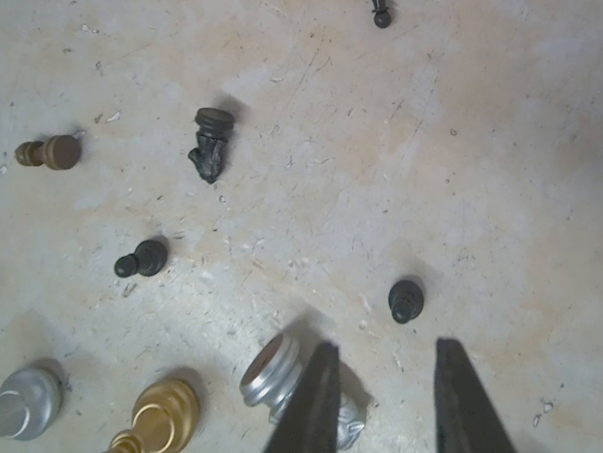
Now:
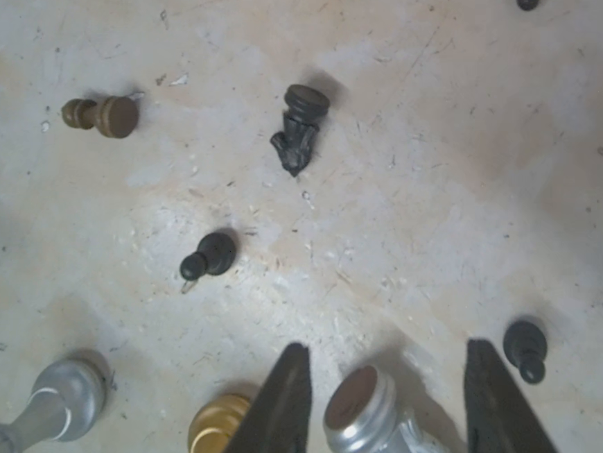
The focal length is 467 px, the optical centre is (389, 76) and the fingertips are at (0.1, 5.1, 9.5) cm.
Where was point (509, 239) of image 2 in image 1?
[387, 214]
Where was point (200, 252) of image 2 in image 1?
[133, 254]
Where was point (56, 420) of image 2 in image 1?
[16, 417]
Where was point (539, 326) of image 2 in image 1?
[417, 282]
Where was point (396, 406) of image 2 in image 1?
[298, 359]
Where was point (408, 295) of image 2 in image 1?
[311, 272]
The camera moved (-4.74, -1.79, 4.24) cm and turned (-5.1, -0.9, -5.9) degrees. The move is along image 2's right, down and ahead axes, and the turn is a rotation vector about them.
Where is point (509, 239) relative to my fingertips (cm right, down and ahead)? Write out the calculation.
Same point in image 1: (387, 214)
Lens distortion: small
Without the rotation = (387, 214) rotated by (5.1, 0.9, 5.9) degrees = (383, 169)
Parallax in x = 383 - 509 = -126 px
Pixels from centre = 383 - 389 = -6 px
Depth = (focal length · move right - pixels from centre · move ahead) / parallax = (467 · (-4.74) - (-6) · 4.24) / (-126) = (-2213.58 - (-25.44)) / (-126) = -2188.14 / (-126) = 17.4 cm
Right of the camera ≈ 4.4 cm
Down from the camera ≈ 5.6 cm
Offset = (right, down, depth) - fingertips = (4.4, 5.6, 17.4) - (0.1, 5.1, 9.5) = (4.3, 0.5, 7.9) cm
Between the fingers? no
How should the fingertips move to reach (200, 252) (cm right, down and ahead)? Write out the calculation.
Same point in image 1: (133, 254)
Lens distortion: small
Without the rotation = (133, 254) rotated by (5.1, 0.9, 5.9) degrees = (135, 181)
Parallax in y = 181 - 252 = -71 px
Pixels from centre = 181 - 76 = 105 px
Depth = (focal length · move down - pixels from centre · move ahead) / parallax = (467 · (-1.79) - 105 · 4.24) / (-71) = (-835.93 - 445.2) / (-71) = -1281.13 / (-71) = 18.0 cm
Right of the camera ≈ -7.3 cm
Down from the camera ≈ 6.3 cm
Offset = (right, down, depth) - fingertips = (-7.3, 6.3, 18.0) - (0.1, 5.1, 9.5) = (-7.4, 1.2, 8.5) cm
Between the fingers? no
